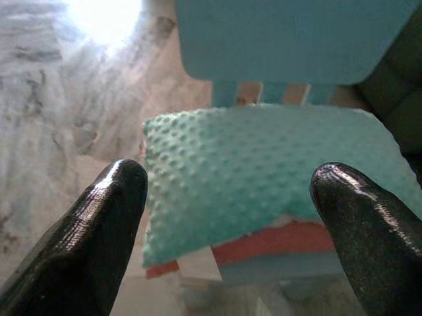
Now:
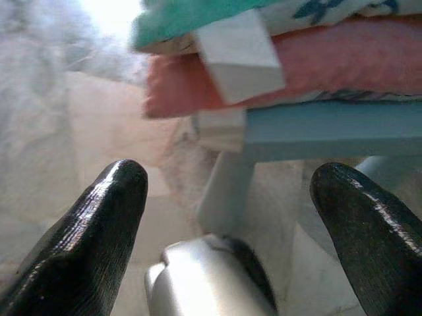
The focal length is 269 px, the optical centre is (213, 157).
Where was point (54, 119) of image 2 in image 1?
[68, 204]
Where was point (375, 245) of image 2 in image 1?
on the gripper
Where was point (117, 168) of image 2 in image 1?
on the gripper
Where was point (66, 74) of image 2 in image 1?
[77, 158]
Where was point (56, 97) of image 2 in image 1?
[69, 181]
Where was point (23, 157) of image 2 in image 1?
hidden
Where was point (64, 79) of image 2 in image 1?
[75, 163]
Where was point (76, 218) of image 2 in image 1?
on the gripper
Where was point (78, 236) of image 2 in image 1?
on the gripper
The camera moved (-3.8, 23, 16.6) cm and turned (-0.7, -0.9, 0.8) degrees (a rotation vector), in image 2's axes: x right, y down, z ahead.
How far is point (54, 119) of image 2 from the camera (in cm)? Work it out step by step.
Same point in image 1: (68, 204)
Lens distortion: small
Without the rotation = (68, 204) rotated by (0.7, 0.9, -0.8) degrees = (74, 202)
Disparity in y = 202 - 119 = 83 px
Pixels from centre = 202 - 157 = 45 px
Depth = (focal length · move down - pixels from centre · move ahead) / disparity = (269 · 23 - 45 · 16.6) / 83 = (6187 - 747) / 83 = 5440 / 83 = 65.5 cm
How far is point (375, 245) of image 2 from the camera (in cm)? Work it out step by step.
Same point in image 1: it moves with the camera, so can't triangulate
Depth by eye ≈ 6.7 cm
